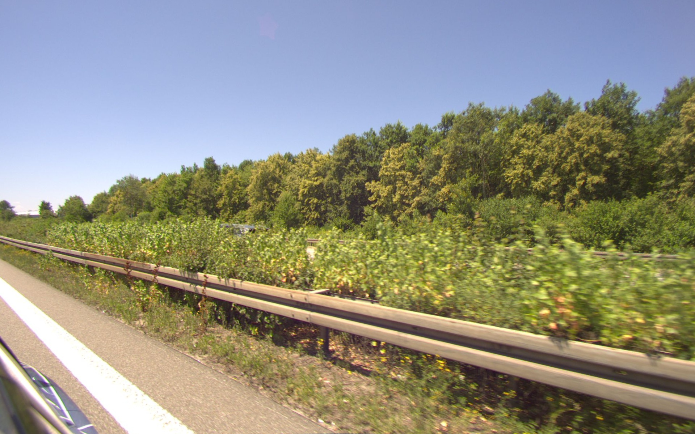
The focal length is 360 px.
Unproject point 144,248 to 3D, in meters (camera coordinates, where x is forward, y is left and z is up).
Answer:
(7.18, 3.93, -0.63)

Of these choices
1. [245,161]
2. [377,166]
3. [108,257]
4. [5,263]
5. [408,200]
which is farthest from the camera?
[245,161]

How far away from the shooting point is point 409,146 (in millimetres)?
45703

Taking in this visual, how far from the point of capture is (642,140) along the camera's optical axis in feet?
128

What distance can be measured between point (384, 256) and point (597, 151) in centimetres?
3455

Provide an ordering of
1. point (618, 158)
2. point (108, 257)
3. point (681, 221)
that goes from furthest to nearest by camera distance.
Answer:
point (618, 158) → point (681, 221) → point (108, 257)

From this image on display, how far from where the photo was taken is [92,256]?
830 cm

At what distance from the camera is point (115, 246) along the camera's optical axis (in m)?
7.59

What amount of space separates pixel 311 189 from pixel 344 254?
154ft

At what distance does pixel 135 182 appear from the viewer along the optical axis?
69.4 m

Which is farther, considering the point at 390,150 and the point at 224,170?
the point at 224,170

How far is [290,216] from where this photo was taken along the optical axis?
45396mm

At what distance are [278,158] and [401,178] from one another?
2571 cm

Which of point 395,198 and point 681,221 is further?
point 395,198

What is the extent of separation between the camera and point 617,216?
19179mm

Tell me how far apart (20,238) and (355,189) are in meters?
36.6

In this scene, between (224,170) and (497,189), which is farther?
(224,170)

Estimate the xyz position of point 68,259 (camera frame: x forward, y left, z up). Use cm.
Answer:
(987, 747, -117)

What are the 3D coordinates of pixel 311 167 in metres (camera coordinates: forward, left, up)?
(55.79, 4.72, 7.31)

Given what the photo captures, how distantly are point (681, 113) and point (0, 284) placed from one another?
145ft

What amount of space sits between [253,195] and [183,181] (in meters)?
24.4

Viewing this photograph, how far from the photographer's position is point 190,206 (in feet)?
242

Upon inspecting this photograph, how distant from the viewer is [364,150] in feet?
162
